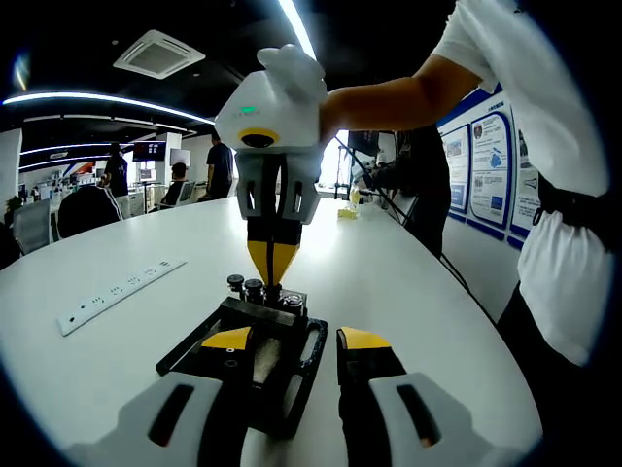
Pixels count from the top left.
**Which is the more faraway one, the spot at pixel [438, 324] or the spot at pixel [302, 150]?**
The spot at pixel [438, 324]

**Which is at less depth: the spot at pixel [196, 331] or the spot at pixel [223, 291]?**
The spot at pixel [196, 331]

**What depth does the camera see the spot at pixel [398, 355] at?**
7.0 inches

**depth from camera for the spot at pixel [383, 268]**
16.3 inches

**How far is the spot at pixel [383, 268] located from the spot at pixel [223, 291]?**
12.7 inches

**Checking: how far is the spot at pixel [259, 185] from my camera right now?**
7.2 inches

